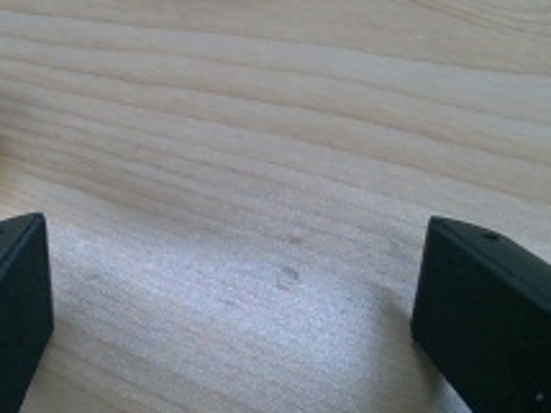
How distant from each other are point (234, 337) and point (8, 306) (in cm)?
4.4

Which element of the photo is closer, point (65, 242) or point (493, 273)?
point (493, 273)

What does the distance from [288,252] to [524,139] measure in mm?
63

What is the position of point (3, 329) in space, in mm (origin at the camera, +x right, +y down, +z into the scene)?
(-36, 16, 68)

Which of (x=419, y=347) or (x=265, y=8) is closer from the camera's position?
(x=419, y=347)

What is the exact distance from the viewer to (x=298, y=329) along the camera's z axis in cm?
10.4

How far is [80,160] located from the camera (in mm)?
117

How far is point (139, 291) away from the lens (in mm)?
103

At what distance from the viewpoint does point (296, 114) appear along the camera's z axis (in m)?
0.131

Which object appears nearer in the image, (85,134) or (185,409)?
(185,409)

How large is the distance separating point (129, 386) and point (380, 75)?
0.093 metres

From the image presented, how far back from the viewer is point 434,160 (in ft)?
0.425

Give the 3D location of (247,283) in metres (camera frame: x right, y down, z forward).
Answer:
(-0.006, 0.015, 0.107)

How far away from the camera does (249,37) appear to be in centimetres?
14.2

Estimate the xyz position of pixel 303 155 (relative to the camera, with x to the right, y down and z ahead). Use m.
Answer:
(0.006, -0.011, 0.125)

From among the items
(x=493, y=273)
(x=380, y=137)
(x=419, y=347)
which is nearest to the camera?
(x=493, y=273)

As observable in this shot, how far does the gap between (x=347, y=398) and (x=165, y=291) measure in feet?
0.125

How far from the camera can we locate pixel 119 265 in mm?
106

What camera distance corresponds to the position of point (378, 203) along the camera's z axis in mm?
121

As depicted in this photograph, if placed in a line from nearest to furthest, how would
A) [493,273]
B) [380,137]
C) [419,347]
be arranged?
1. [493,273]
2. [419,347]
3. [380,137]

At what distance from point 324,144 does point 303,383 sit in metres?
0.054

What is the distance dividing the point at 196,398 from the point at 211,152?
0.053 metres

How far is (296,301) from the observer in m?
0.107
